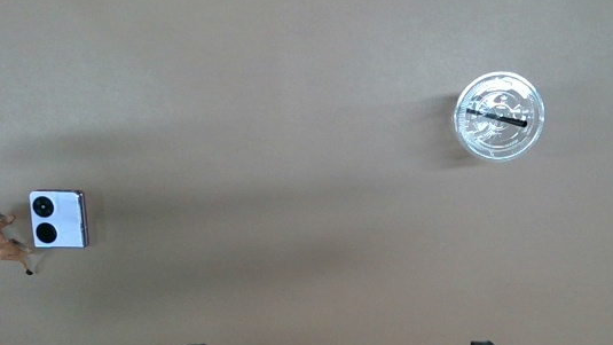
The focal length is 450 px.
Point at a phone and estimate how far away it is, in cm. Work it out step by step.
Position in the image: (59, 219)
Opposite edges: (58, 190), (58, 248)
Size in the image = 248 - 190 = 58 px
Real size: about 8.9 cm
Distance = focal length * real size / size in the image = 450 * 8.9 / 58 = 69.1 cm
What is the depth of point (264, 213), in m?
0.661
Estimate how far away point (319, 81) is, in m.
0.625
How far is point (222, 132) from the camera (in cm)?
64.3
